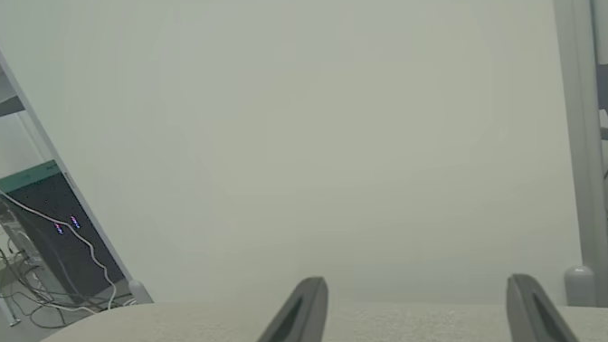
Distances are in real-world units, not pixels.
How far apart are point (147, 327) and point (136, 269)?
0.577 m

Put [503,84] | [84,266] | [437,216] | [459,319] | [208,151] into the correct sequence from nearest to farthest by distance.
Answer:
[459,319]
[503,84]
[437,216]
[208,151]
[84,266]

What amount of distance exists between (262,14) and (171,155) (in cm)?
32.3

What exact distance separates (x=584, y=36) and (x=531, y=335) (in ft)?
1.555

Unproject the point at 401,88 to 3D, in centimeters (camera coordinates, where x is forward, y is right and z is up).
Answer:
(57.7, 12.3, 10.5)

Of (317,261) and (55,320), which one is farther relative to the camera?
(55,320)

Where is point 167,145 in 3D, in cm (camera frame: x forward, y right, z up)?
(85.9, -22.7, 3.8)

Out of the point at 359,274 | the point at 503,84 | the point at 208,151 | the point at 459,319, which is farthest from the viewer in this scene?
the point at 208,151

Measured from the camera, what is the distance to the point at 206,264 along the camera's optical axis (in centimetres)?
92.4

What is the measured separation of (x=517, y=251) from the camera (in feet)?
1.793

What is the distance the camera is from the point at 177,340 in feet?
1.487

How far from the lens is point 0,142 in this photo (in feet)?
7.633

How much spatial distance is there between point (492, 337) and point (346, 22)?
44.2cm

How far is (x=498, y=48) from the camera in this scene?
494 millimetres

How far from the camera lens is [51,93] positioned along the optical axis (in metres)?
0.988

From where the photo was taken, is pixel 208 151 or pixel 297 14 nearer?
pixel 297 14

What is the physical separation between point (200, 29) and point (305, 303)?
2.260 feet

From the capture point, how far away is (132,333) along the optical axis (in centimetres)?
52.8

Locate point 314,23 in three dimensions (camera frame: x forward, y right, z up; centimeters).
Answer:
(62.2, 1.7, 18.6)

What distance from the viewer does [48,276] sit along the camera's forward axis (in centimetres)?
167.7

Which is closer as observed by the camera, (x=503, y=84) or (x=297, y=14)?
(x=503, y=84)

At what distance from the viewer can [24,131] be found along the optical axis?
92.83 inches

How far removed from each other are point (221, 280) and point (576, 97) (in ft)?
2.357
